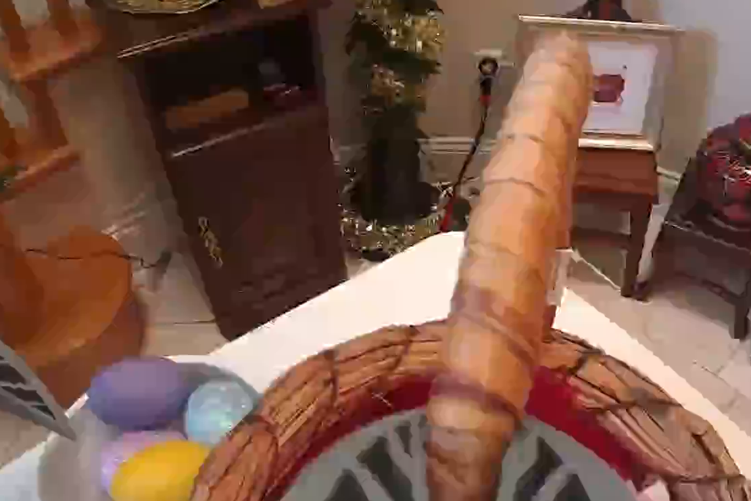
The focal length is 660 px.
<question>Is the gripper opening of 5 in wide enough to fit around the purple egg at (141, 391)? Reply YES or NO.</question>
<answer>YES</answer>
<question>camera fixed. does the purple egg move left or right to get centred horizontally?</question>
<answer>right</answer>
